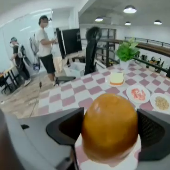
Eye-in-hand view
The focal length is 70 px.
which farther the surface at [115, 21] vs the round orange-brown bun at [110, 126]: the surface at [115, 21]
the surface at [112, 21]/the surface at [111, 133] closer to camera: the surface at [111, 133]
the surface at [139, 98] z distance from camera: 315 millimetres
the surface at [117, 92] depth from viewpoint: 405 millimetres
the surface at [162, 78] compared to the surface at [59, 61], nearer: the surface at [162, 78]
est. distance the surface at [115, 21] to the round orange-brown bun at [110, 126]: 6554 millimetres
